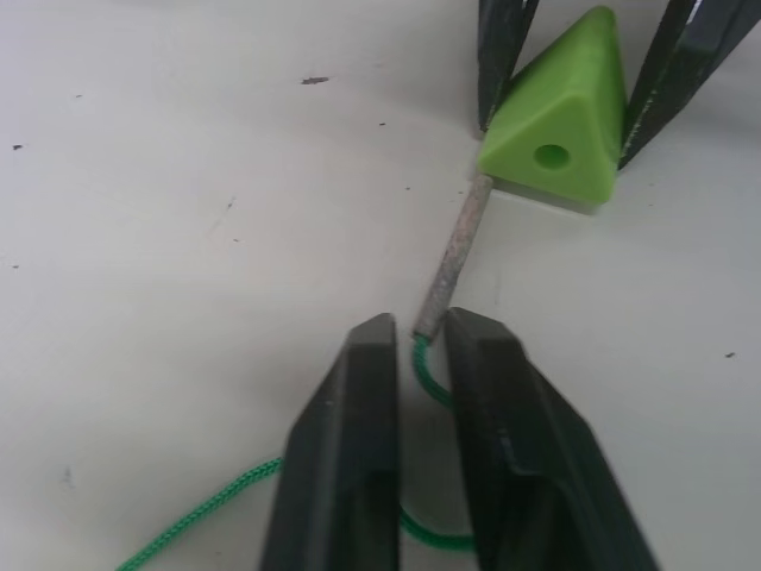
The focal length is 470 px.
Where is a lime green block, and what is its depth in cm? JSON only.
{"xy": [553, 137], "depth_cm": 9.6}
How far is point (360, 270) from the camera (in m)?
0.109
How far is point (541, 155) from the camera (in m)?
0.101
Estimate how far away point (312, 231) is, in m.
0.114
